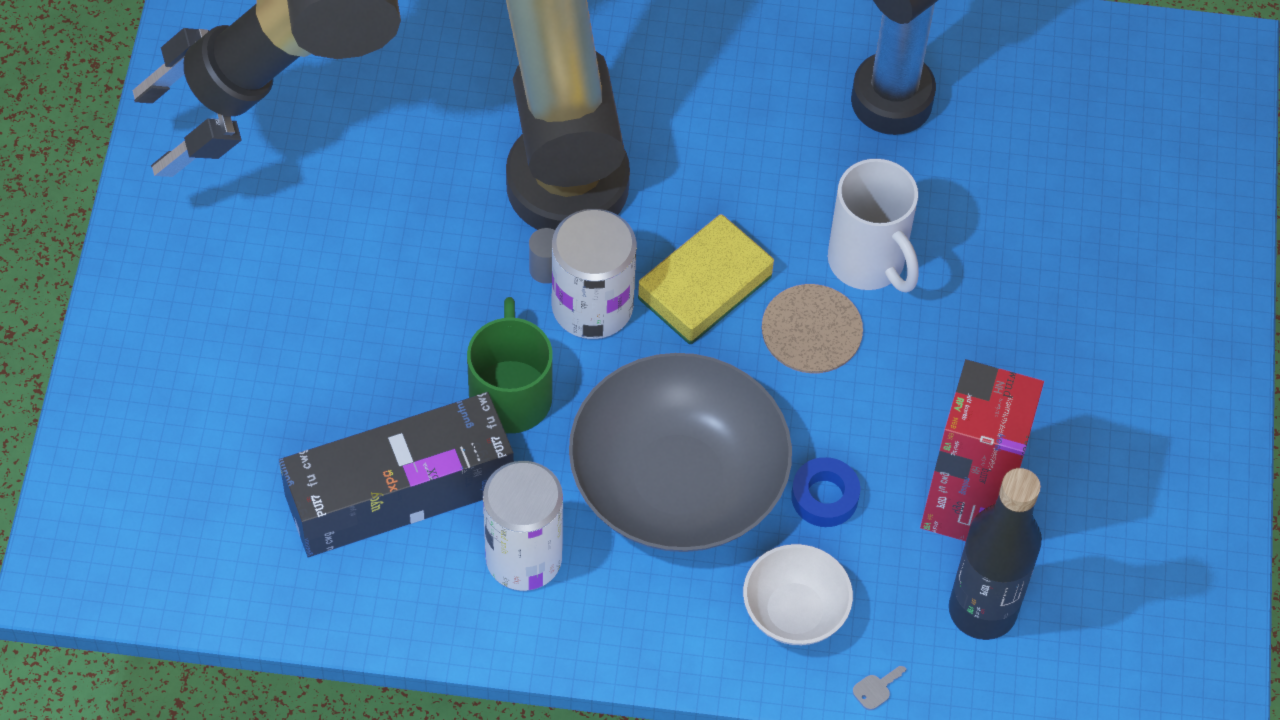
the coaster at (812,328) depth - 2.64 m
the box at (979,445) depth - 2.40 m
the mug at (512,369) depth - 2.61 m
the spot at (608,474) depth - 2.56 m
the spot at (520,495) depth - 2.42 m
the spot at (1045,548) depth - 2.54 m
